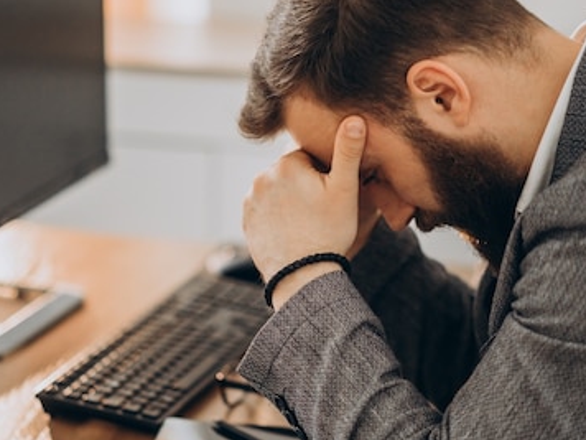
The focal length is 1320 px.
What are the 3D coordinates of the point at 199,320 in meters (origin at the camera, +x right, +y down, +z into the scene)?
(-0.12, 0.13, 1.65)

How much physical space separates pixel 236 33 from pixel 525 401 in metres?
2.22

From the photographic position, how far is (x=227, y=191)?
2.95 meters

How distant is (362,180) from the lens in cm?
135

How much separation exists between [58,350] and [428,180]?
536 millimetres

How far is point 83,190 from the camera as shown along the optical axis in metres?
3.08

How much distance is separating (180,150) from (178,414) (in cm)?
157

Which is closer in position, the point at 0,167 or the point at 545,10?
the point at 0,167

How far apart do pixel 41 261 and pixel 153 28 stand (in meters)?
1.51

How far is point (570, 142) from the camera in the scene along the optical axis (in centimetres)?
119

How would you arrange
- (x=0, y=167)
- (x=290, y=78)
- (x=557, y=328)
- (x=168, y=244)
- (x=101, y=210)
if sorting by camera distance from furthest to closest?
(x=101, y=210)
(x=168, y=244)
(x=0, y=167)
(x=290, y=78)
(x=557, y=328)

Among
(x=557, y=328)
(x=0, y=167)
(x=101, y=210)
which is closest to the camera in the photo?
(x=557, y=328)

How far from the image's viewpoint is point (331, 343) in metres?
1.17

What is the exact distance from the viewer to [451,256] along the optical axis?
9.34ft

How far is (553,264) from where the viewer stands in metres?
1.08

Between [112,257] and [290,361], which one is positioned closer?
[290,361]

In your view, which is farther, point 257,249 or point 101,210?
point 101,210

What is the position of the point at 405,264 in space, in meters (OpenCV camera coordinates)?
(0.13, 0.05, 1.53)

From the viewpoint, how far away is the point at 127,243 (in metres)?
1.93

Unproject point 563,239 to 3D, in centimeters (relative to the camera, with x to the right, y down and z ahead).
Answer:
(22, 2, 108)

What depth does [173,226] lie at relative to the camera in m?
3.00

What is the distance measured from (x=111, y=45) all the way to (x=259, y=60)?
1786 millimetres

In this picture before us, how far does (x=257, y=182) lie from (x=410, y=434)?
353 millimetres
